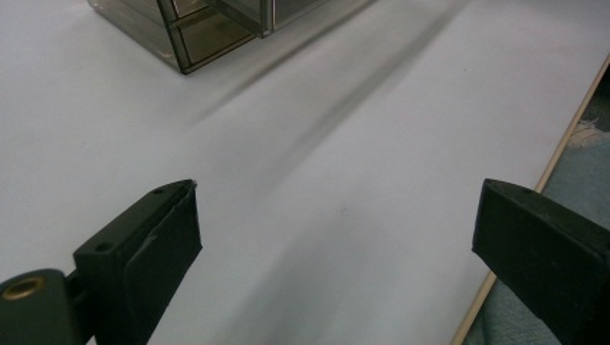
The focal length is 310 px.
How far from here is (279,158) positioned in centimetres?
18.5

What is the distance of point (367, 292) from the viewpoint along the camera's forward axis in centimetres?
14.5

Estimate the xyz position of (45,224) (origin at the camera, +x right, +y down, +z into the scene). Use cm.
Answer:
(-13.2, 2.6, 15.7)

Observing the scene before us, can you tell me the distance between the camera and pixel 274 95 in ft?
0.705

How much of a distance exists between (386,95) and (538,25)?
181 mm

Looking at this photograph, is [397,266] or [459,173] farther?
[459,173]

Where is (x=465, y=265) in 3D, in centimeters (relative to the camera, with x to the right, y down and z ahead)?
(7.9, 4.6, 15.4)

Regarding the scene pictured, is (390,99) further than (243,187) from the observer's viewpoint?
Yes

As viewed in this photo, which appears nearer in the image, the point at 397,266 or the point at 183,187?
the point at 183,187

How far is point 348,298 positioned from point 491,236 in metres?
0.076

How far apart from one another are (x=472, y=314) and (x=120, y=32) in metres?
0.307

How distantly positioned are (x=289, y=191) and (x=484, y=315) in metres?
0.112

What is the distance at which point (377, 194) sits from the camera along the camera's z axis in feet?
0.571

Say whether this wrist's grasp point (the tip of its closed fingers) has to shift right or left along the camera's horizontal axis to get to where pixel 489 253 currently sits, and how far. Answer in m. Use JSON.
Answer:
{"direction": "right", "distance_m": 0.043}

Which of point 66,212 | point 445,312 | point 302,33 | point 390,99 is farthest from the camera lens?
point 302,33

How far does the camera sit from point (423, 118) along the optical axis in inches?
8.19

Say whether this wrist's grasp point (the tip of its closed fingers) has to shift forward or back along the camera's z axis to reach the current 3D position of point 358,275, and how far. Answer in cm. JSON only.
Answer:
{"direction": "forward", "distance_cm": 3.6}

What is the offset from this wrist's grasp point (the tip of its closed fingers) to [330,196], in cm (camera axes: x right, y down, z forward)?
(0.4, 0.6, 5.9)

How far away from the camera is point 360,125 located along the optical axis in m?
0.202

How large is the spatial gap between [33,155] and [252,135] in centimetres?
12.7

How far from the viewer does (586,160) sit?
27.4cm

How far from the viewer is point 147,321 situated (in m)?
0.068

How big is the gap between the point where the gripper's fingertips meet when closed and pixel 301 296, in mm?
58

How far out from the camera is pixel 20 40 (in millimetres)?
239

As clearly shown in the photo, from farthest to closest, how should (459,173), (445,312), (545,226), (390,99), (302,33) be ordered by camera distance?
1. (302,33)
2. (390,99)
3. (459,173)
4. (445,312)
5. (545,226)

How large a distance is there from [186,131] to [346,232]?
115mm

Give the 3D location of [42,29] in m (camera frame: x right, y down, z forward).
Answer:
(-0.211, -0.115, 0.249)
